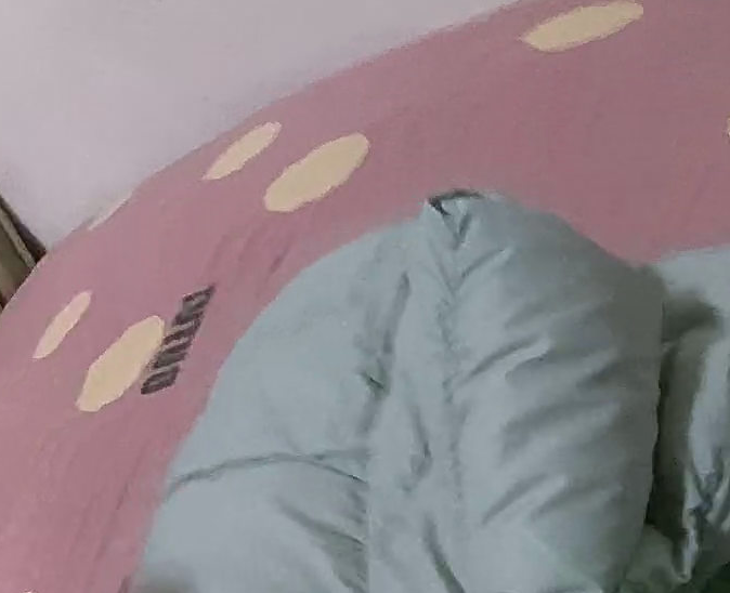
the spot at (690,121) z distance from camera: 13.9 inches
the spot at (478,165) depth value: 17.1 inches
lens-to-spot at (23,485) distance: 20.2 inches
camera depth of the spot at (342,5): 30.8 inches
